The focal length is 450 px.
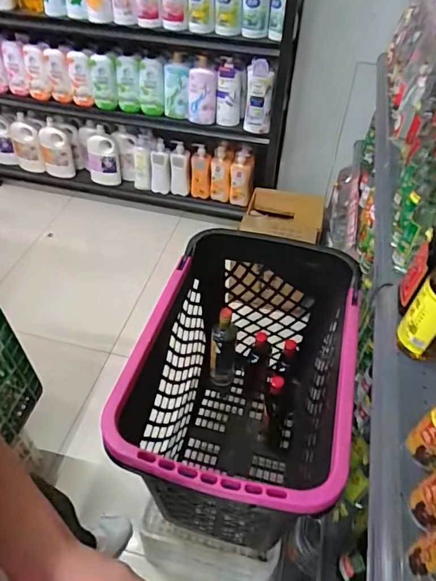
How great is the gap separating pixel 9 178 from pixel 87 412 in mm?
1296

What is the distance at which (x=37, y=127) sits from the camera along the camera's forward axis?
1.93 metres

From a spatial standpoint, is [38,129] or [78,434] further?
[38,129]

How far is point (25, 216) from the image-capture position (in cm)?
222.6

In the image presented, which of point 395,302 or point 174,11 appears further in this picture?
point 174,11

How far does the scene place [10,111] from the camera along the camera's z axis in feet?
6.22

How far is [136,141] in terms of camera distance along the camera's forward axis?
1.90 metres

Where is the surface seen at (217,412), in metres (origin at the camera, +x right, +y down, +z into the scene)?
(-0.001, 0.317, 1.161)

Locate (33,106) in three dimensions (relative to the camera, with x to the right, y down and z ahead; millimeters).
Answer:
(-765, -761, 1851)

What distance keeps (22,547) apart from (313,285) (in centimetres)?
78.8

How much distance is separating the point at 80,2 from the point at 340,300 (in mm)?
1330

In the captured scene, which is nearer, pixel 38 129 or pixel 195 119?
pixel 195 119

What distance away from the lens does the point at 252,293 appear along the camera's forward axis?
3.570ft

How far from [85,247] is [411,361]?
6.154 feet

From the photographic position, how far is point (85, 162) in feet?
6.63

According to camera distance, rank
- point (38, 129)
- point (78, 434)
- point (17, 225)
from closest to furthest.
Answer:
1. point (78, 434)
2. point (38, 129)
3. point (17, 225)

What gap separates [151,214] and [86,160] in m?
0.37

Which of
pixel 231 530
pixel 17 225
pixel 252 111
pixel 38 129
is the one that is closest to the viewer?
pixel 231 530

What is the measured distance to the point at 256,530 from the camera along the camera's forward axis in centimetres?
94.9

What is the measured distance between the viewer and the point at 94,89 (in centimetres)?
170.9

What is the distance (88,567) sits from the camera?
0.35 meters

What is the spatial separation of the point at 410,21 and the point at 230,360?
3.385ft

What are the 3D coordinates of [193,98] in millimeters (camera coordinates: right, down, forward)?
(-93, -722, 1679)
